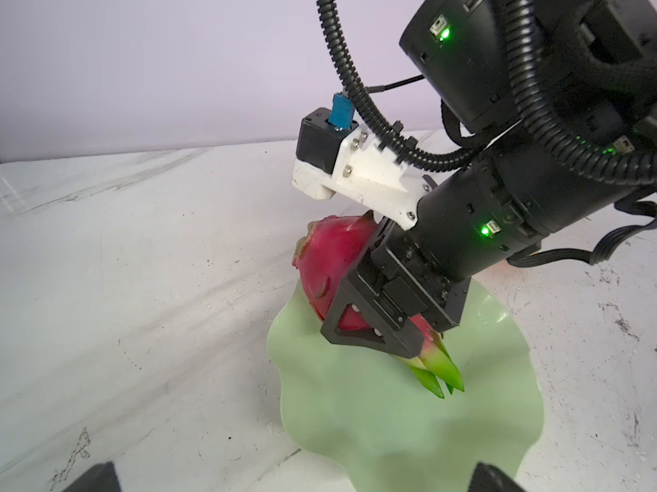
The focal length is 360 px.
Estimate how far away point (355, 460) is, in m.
0.274
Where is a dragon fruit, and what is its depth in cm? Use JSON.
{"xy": [332, 243], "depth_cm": 26.0}
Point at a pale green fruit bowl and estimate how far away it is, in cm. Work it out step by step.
Pixel: (406, 441)
Edge pixels: (280, 402), (540, 395)
Span in pixels = √((540 - 280)² + (402 - 395)²) = 260 px
Physical span ≈ 21.2 cm
Distance from the camera = focal length · physical span / span in pixels = 360 · 21.2 / 260 = 29.4 cm
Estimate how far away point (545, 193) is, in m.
0.168
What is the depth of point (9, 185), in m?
0.495
